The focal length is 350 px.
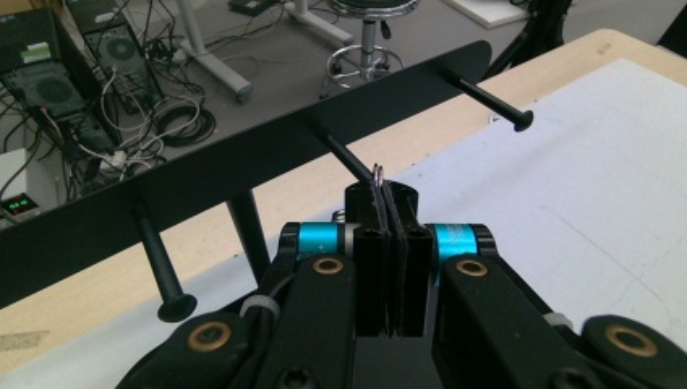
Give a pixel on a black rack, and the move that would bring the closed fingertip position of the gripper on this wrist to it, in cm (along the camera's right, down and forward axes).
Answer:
[243,162], offset (-4.4, -1.8, 0.7)

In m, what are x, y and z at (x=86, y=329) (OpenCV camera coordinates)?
(-0.205, 0.108, 0.278)

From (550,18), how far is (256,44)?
1.309 metres

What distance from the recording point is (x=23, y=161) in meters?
1.097

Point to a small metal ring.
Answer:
[378,172]

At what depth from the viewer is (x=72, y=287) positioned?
0.301 meters

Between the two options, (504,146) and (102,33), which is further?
(102,33)

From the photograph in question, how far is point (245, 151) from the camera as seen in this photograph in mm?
118

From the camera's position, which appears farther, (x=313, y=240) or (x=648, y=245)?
(x=648, y=245)

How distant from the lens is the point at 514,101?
0.474 m

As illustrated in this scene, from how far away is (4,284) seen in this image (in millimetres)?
99

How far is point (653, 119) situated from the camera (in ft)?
1.383

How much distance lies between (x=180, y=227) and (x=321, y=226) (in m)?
0.292

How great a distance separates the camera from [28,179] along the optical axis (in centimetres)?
107.0

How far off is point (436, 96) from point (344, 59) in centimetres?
149.9

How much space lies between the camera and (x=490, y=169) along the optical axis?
1.205ft

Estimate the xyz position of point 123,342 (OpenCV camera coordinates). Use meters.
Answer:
(-0.166, 0.112, 0.263)

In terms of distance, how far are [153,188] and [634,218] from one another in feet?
1.324
